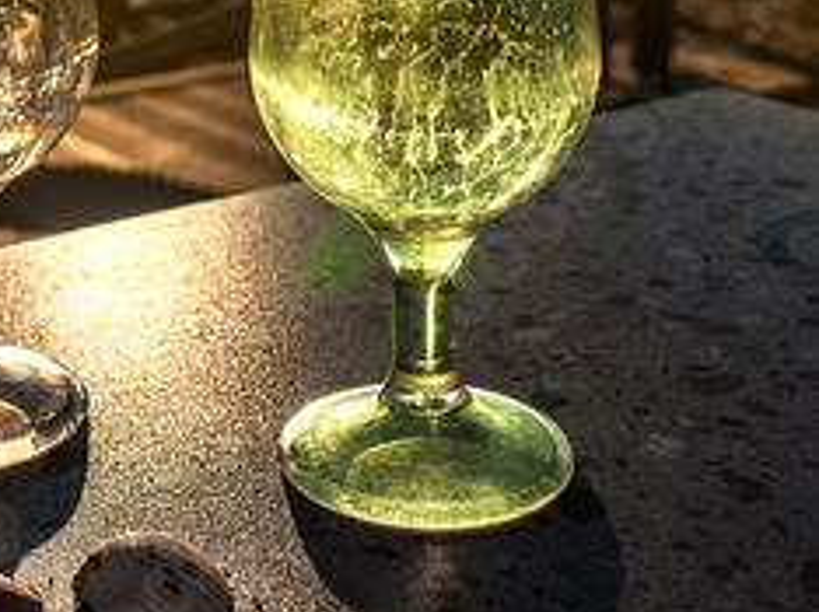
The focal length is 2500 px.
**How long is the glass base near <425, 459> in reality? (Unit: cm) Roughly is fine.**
6 centimeters

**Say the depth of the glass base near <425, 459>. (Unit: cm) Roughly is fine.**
52 centimeters

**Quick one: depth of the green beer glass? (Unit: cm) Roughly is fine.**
50 centimeters

